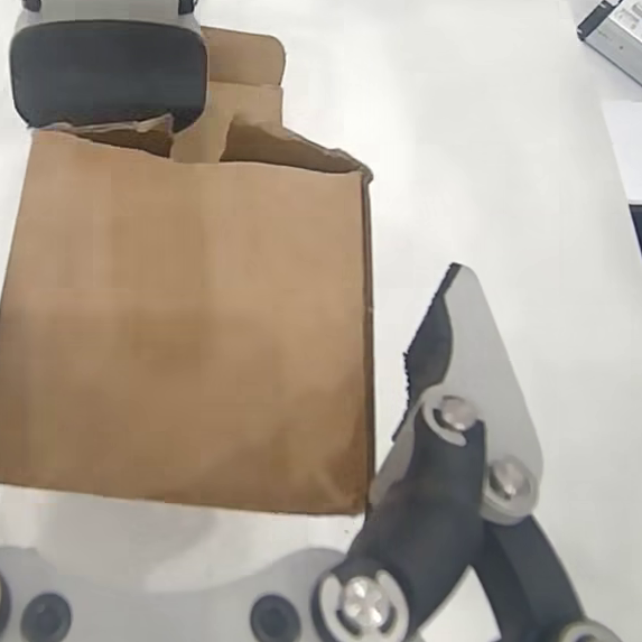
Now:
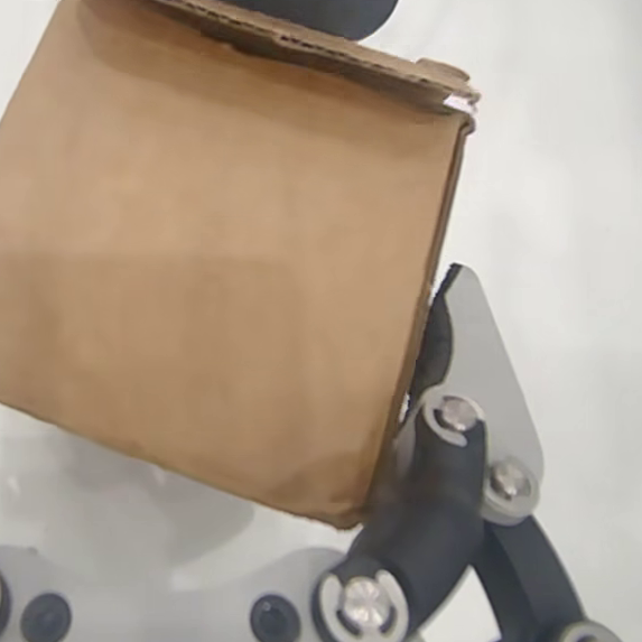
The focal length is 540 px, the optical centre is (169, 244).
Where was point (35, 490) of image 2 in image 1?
hidden
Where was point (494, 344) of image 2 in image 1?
on the gripper
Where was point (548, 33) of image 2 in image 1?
[501, 134]
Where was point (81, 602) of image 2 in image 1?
on the gripper
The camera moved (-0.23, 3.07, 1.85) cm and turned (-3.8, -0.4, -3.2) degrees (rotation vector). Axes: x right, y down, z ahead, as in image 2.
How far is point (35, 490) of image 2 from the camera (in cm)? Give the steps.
Match in image 1: hidden, so can't triangulate
Depth ≈ 15.5 cm
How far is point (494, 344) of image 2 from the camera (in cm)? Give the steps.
Match in image 1: it moves with the camera, so can't triangulate
Depth ≈ 9.6 cm
